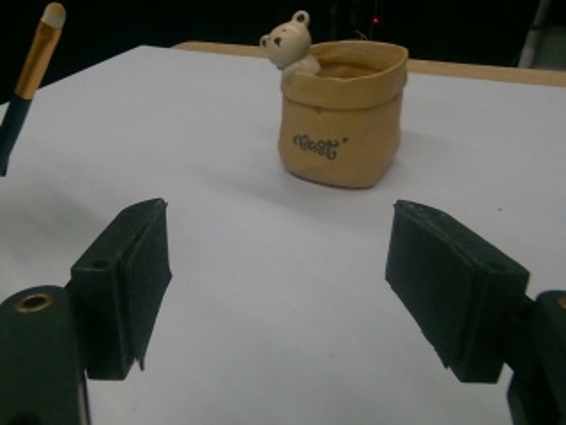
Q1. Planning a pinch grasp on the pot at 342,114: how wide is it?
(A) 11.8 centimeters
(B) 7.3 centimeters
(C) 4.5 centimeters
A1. (B) 7.3 centimeters

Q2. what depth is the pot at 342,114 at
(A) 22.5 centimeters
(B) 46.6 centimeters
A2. (A) 22.5 centimeters

